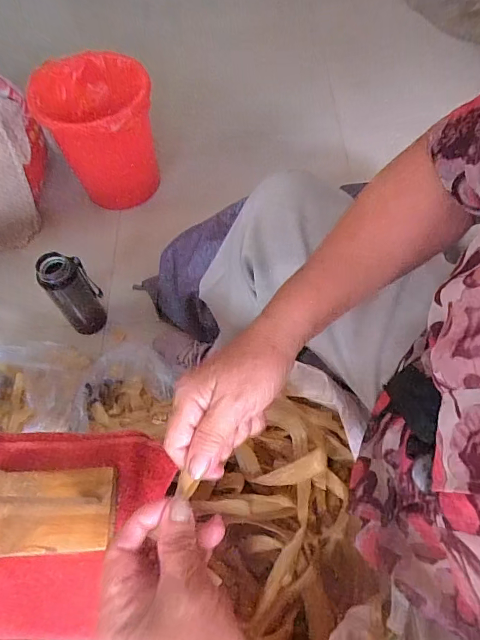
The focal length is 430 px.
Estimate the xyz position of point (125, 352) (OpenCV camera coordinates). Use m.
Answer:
(-0.202, 0.057, 0.757)

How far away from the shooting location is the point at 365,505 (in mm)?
402

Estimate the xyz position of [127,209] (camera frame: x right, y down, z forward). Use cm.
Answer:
(-27.7, -27.3, 106.1)

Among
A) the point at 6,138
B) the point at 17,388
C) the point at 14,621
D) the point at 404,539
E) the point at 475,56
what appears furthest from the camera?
the point at 475,56

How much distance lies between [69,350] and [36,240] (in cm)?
33.7

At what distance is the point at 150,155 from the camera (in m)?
0.931

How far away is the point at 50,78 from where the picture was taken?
865mm

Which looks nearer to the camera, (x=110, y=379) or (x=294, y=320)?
(x=294, y=320)

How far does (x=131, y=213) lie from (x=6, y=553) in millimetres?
873

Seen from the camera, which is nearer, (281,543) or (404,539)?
(404,539)

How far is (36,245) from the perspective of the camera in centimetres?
100.2

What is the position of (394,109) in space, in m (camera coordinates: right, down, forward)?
(0.516, -0.704, 1.434)

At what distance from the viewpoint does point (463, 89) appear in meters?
1.324

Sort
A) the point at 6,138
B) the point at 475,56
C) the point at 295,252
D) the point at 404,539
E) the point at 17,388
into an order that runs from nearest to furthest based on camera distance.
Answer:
the point at 404,539, the point at 295,252, the point at 17,388, the point at 6,138, the point at 475,56

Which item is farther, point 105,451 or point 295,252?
point 295,252

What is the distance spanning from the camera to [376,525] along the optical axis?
15.07 inches

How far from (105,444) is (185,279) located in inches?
17.71

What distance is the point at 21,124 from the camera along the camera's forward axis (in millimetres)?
892

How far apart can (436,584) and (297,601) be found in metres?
0.220

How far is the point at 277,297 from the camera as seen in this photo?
1.041 feet

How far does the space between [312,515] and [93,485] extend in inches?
11.54

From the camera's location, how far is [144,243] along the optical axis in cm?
109.5

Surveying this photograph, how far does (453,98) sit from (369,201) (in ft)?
4.289
